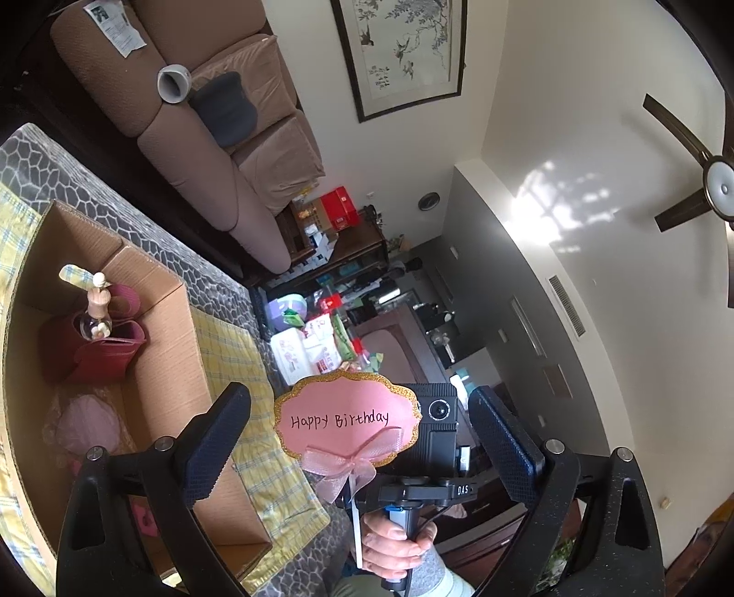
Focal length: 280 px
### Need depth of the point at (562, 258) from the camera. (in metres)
approximately 2.40 m

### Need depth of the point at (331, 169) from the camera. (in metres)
approximately 2.22 m

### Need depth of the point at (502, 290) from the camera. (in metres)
approximately 3.27 m

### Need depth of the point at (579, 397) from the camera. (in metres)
approximately 2.33 m

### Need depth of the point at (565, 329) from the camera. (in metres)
approximately 2.30 m

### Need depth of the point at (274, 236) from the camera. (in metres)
approximately 1.57 m

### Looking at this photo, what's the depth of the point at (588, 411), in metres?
approximately 2.23 m

